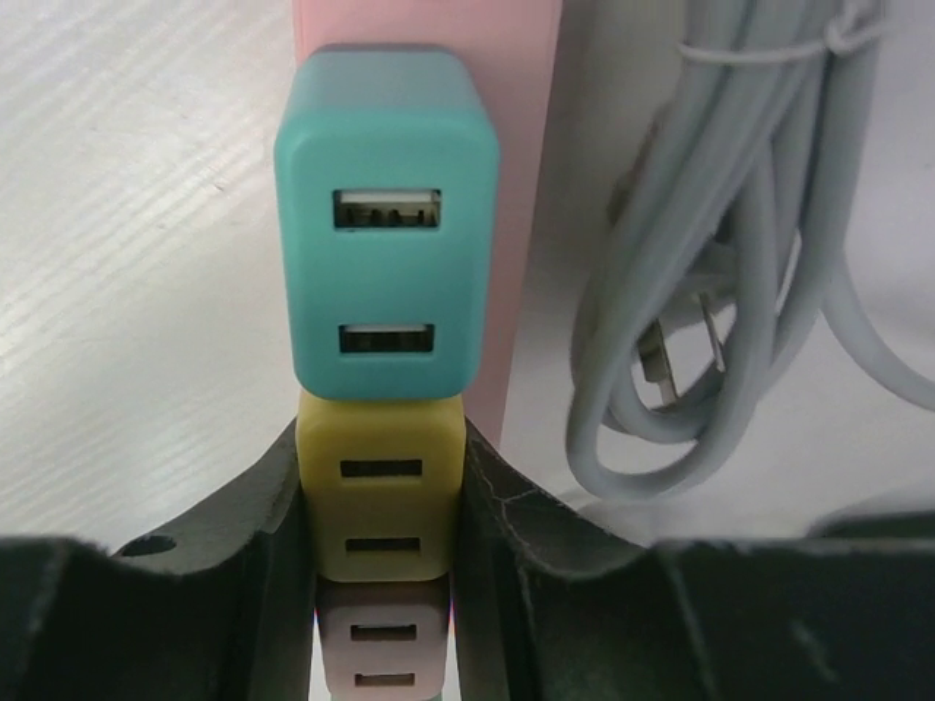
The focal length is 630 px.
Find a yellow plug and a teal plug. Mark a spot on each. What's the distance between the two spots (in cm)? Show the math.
Yellow plug: at (382, 449), depth ≈ 9.7 cm
Teal plug: at (386, 156), depth ≈ 7.3 cm
Gap in the image plane ≈ 3.7 cm
Depth gap = 9.7 − 7.3 = 2.4 cm
Distance = √(gap in the image plane² + depth gap²) = √(3.7² + 2.4²) = 4.4 cm
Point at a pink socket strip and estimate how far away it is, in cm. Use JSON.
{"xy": [498, 32], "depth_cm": 9.3}
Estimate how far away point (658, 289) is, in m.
0.12
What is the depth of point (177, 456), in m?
0.19
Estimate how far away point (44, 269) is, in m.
0.15
